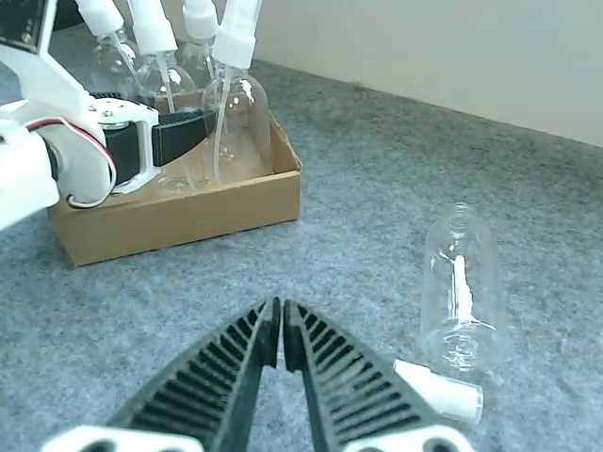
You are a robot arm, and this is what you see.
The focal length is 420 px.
[request] What's the z-distance of the box at 188,218 from the camera?
(a) 0.162 m (b) 0.270 m
[reply] b
[request] Determine whether the surface at 184,338 or the surface at 191,229 is closer to the camera.
(a) the surface at 191,229 (b) the surface at 184,338
[reply] b
[request] Estimate, in the real 3D scene, the distance from the surface at 401,133 to the box at 188,218.
(a) 0.446 m (b) 0.221 m (c) 0.109 m (d) 0.054 m
[reply] b
